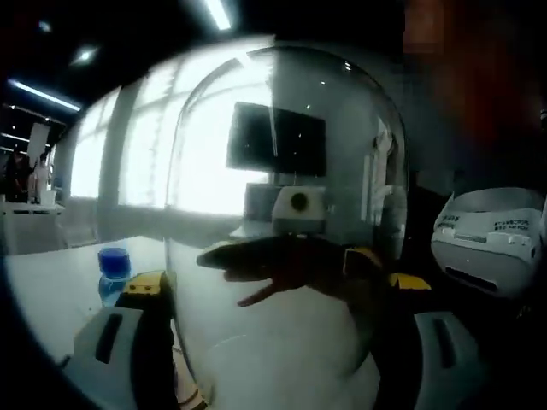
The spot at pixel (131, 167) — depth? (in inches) ~58.6in
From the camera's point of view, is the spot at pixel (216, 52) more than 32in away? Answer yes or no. yes
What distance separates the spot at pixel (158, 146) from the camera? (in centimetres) ~145.7cm
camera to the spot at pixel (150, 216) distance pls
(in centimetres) ~143.9cm
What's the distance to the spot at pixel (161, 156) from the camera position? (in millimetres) ~1447mm
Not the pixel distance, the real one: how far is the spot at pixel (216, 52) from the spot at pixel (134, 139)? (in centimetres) ~136.5cm
